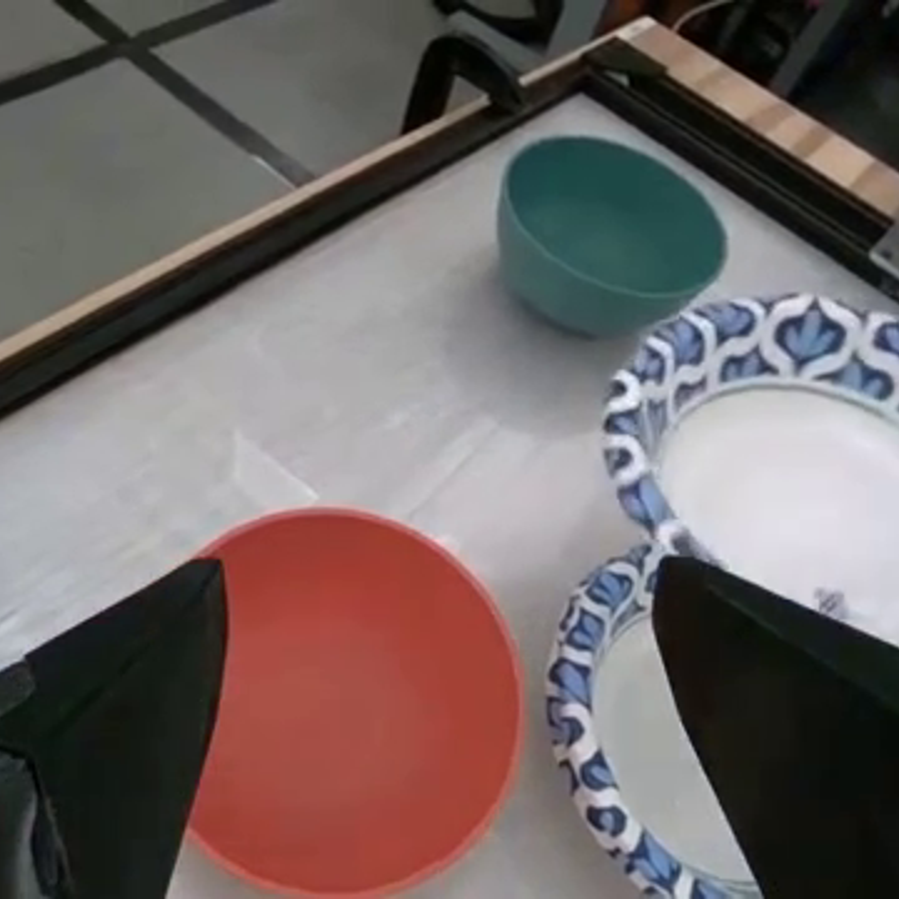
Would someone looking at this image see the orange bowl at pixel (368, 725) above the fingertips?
No.
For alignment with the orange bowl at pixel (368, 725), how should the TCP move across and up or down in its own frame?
You'd move 0.4in left and 7.3in down.
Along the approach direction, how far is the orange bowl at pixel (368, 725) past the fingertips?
Approximately 8.2in.
